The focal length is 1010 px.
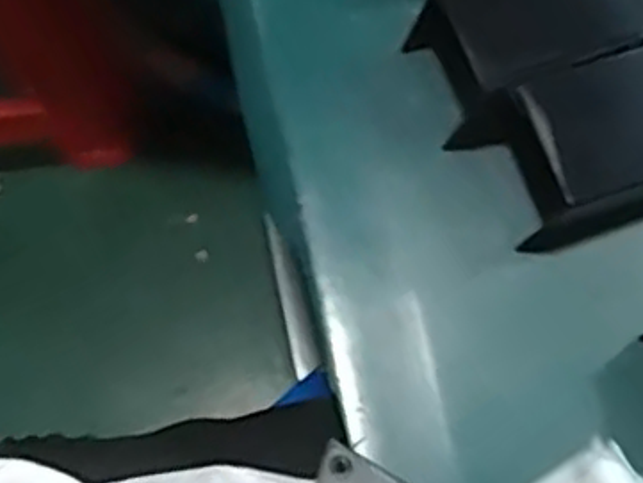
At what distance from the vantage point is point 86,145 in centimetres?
120.5

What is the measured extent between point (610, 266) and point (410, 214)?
3.54 inches

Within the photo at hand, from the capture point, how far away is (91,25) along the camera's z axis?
114.7 cm

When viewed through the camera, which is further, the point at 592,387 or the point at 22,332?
the point at 22,332

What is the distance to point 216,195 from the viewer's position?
1.197 metres

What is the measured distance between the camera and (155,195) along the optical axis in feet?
3.958

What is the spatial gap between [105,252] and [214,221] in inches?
5.29

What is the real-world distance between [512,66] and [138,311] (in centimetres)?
85.0

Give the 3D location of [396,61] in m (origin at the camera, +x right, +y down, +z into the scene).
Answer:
(0.035, -0.084, 0.467)

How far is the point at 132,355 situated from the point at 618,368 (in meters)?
0.836

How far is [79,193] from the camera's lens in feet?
3.974

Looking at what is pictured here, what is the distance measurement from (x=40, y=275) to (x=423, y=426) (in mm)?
860

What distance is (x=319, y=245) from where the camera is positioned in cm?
44.7

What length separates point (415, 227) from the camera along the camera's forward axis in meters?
0.447

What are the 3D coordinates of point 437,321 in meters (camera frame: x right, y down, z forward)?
(0.050, 0.035, 0.439)

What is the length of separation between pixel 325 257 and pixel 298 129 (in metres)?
0.061

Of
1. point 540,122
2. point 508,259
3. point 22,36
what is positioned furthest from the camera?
point 22,36

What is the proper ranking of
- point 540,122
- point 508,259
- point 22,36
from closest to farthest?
point 540,122, point 508,259, point 22,36

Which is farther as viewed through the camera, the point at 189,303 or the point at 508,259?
the point at 189,303

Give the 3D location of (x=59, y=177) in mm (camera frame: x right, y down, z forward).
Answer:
(-314, -77, 1210)

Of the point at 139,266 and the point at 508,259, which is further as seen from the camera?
the point at 139,266

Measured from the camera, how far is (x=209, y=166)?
1.197m

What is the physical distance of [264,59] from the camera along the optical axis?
472mm
